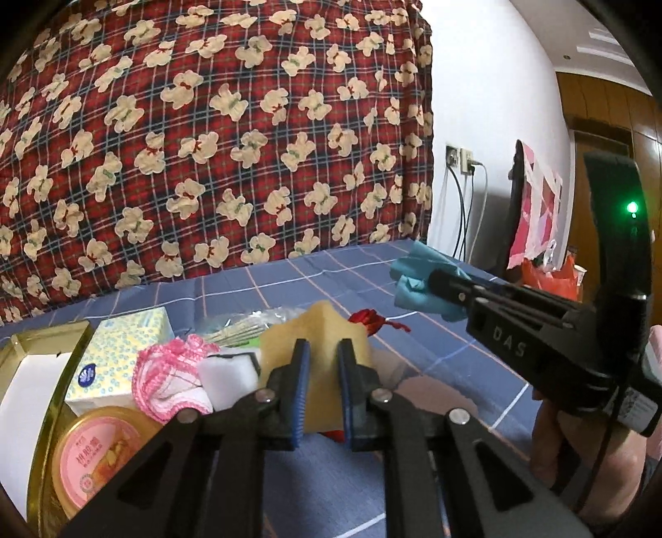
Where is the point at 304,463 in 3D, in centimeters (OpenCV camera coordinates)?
(-1.4, 12.6, 14.4)

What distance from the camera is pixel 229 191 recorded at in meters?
0.43

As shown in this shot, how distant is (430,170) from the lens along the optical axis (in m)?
0.60

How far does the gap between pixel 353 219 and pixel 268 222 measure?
0.678ft

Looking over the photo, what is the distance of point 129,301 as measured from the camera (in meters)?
0.35

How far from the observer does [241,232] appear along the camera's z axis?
0.48m

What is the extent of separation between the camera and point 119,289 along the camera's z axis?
14.86 inches

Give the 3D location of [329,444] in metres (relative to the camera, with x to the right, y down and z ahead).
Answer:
(0.004, 0.119, 0.160)

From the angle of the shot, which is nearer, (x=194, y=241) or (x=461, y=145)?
(x=194, y=241)

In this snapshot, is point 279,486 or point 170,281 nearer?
point 279,486

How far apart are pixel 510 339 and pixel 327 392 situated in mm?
85

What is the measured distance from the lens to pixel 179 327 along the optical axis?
298 millimetres

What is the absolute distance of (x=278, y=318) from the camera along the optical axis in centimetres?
26.2

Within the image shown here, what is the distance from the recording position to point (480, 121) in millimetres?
672

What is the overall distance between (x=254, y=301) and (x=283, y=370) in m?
0.28

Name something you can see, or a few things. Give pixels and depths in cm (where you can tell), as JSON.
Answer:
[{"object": "white sponge", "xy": [227, 379], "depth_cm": 12.5}, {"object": "tissue pack", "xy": [120, 355], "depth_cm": 15.7}, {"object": "gold tin tray", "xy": [39, 343]}, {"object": "round pink-lidded tub", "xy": [97, 451]}, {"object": "yellow sponge", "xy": [318, 331], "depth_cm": 12.6}, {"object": "pink knitted cloth", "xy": [165, 380], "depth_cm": 12.6}]

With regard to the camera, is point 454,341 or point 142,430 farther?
point 454,341

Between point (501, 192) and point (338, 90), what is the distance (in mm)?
823
